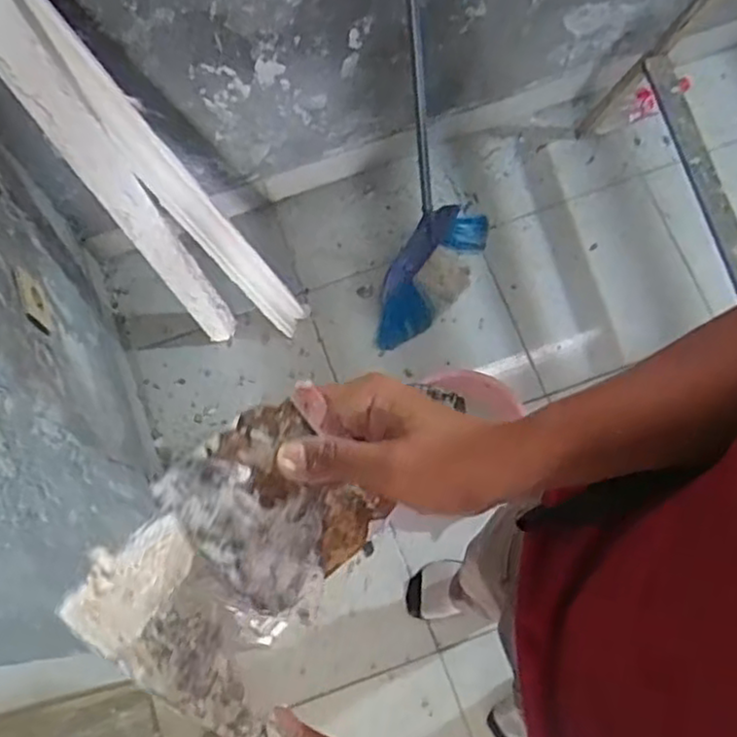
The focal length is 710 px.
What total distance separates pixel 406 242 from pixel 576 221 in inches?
14.95

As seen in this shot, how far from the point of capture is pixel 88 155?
3.607ft

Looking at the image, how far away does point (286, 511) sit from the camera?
37.9 centimetres

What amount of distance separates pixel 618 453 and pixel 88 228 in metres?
1.393

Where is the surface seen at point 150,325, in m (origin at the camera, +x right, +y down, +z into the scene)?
(-0.475, -0.088, 1.579)

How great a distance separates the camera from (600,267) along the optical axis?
1607mm

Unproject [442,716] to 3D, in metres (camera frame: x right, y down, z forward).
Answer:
(0.142, 0.665, 1.299)

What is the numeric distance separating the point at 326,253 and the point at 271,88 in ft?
1.227

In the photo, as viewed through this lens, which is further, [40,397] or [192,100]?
[192,100]

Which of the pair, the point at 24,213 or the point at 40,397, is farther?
the point at 24,213

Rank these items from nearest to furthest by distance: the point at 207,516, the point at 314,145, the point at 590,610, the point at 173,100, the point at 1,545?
the point at 207,516
the point at 590,610
the point at 1,545
the point at 173,100
the point at 314,145

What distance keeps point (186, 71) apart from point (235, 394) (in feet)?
2.056

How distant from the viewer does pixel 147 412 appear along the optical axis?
153.9 centimetres

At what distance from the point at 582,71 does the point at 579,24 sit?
127 millimetres

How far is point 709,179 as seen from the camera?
1.337 m

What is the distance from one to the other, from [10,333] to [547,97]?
4.209ft

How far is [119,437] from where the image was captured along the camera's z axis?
1286 mm

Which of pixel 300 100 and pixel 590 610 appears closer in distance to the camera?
pixel 590 610

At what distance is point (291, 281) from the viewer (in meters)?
1.580

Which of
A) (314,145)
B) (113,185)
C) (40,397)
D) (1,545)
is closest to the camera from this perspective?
(1,545)

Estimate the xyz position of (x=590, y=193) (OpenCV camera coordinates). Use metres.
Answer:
(0.494, -0.382, 1.635)

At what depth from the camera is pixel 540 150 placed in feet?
5.680

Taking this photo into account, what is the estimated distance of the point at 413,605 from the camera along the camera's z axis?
4.499 feet
